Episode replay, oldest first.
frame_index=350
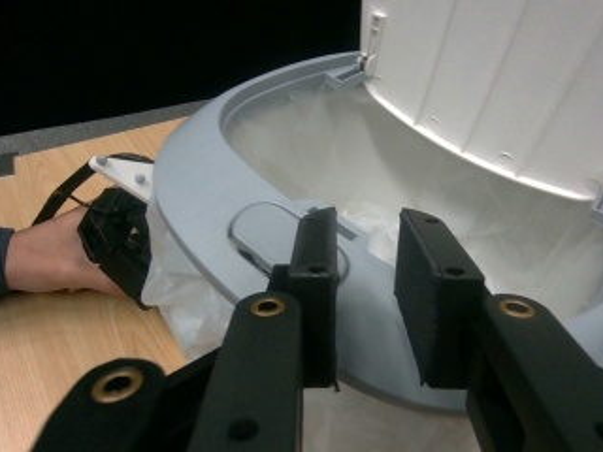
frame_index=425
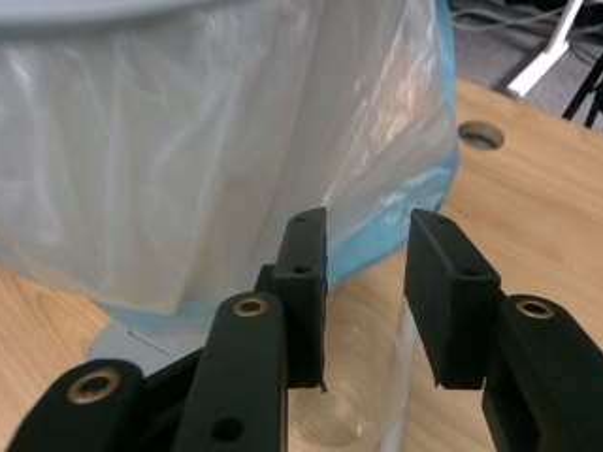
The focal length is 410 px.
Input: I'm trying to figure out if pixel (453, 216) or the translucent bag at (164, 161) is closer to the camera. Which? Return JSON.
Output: {"value": "translucent bag at (164, 161)"}
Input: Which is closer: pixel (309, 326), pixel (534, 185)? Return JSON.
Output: {"value": "pixel (309, 326)"}
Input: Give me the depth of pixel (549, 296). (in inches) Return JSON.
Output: {"value_in": 11.9}
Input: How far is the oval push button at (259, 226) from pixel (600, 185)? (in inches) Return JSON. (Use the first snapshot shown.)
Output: {"value_in": 6.5}
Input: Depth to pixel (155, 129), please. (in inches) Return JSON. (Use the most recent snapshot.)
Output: {"value_in": 3.8}
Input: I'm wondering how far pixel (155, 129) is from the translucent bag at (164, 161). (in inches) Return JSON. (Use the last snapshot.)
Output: {"value_in": 0.3}
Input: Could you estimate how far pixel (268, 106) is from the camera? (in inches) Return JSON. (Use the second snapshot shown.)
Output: {"value_in": 4.0}
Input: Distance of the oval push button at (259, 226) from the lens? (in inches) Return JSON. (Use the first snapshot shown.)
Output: {"value_in": 5.2}
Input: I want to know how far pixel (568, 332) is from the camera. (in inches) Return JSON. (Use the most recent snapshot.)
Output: {"value_in": 2.4}
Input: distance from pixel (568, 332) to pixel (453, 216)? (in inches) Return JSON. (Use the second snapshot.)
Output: {"value_in": 12.1}
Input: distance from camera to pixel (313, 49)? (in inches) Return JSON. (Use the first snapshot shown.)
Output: {"value_in": 68.6}
